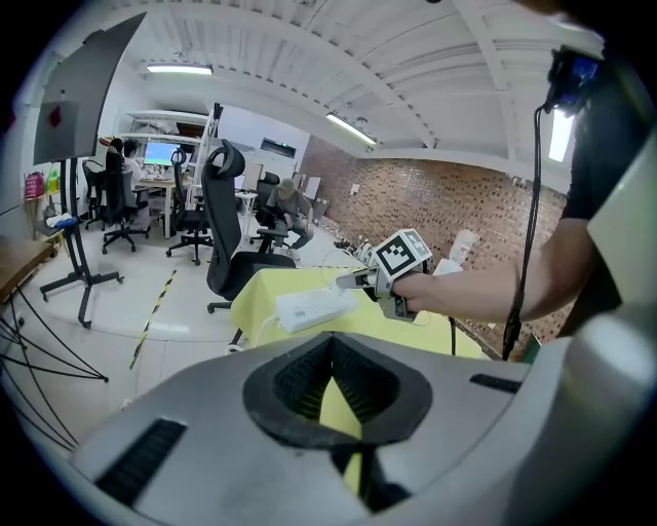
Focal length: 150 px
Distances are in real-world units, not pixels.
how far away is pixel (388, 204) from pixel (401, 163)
98 cm.
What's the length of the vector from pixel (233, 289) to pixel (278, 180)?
213 cm.
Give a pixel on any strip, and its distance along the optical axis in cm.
(309, 307), 33 cm
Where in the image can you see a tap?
No tap in view.
